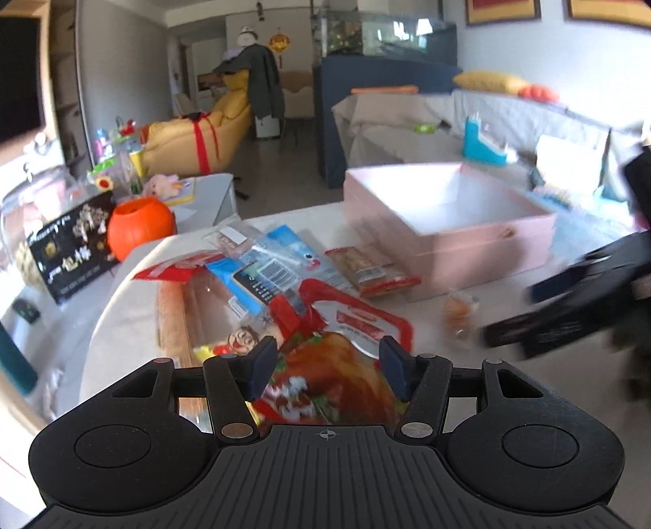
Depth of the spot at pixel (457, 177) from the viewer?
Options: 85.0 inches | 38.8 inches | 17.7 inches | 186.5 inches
17.7 inches
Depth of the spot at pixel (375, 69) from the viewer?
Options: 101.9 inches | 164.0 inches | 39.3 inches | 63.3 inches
63.3 inches
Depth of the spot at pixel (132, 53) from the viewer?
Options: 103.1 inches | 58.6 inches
103.1 inches
